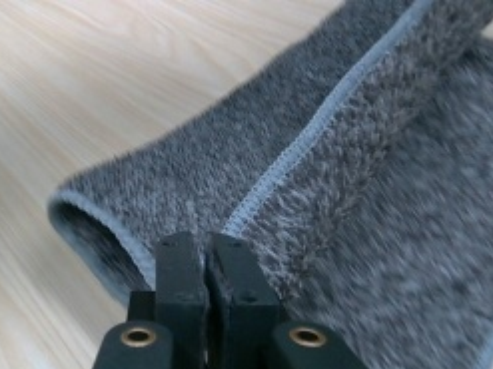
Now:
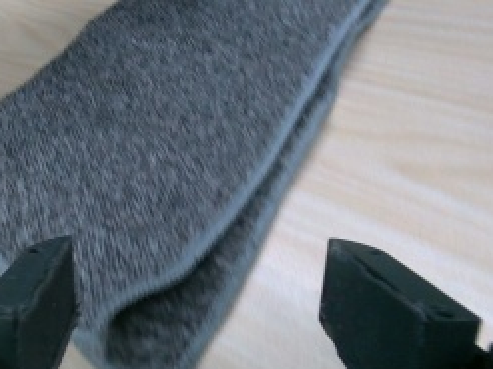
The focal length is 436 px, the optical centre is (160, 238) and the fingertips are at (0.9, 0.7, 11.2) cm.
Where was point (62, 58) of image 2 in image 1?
[236, 91]
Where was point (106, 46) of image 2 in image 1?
[281, 81]
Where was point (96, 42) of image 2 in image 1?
[270, 76]
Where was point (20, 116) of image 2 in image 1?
[190, 141]
